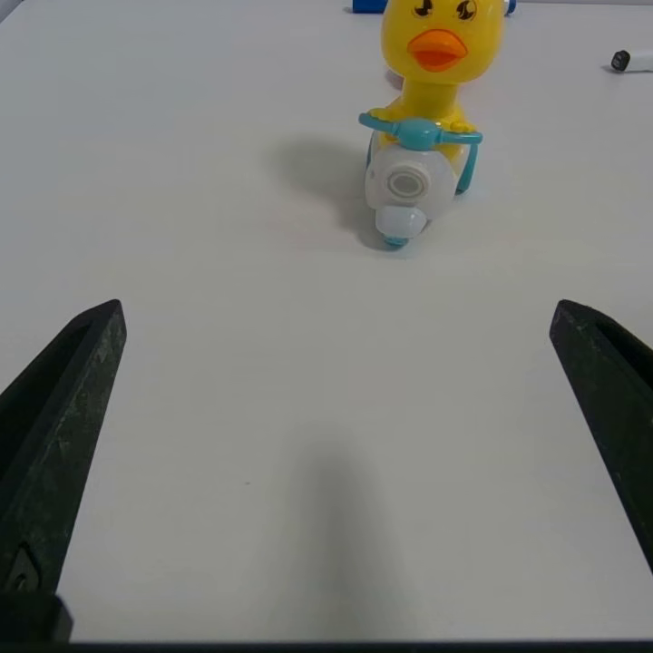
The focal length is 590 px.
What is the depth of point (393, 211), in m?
0.27
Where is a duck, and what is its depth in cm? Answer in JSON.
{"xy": [441, 37], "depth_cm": 22.9}
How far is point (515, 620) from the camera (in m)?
0.16
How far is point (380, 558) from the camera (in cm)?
17.6
